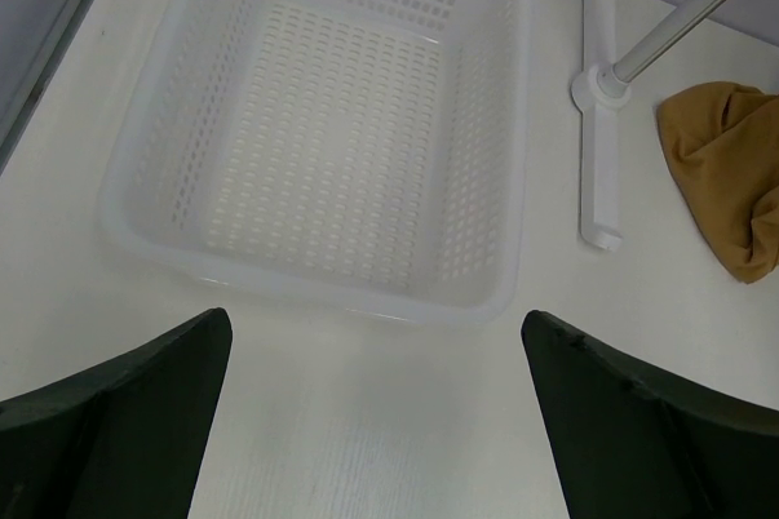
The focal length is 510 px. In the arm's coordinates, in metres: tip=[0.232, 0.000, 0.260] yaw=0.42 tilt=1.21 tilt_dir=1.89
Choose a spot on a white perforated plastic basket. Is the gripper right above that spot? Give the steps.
White perforated plastic basket: at (308, 284)
Where the gripper would land: (301, 387)
Offset right in the image: about -0.009 m
Offset up in the image: about 0.052 m
Image right, in the arm's axes = (cos(yaw), sin(yaw)) = (cos(0.42), sin(0.42)) = (0.913, 0.408)
Image up, in the arm's axes = (-sin(yaw), cos(yaw)) = (-0.408, 0.913)
Move = offset right * image right + offset up * image up = -0.009 * (0.913, 0.408) + 0.052 * (-0.408, 0.913) = (-0.029, 0.044) m
Goal = tip + move = (0.232, 0.000) + (-0.029, 0.044) = (0.203, 0.044) m
Distance to move = sqrt((-0.029)^2 + 0.044^2) = 0.053 m
Lined up (within 0.02 m)? 0.053 >= 0.02, so no
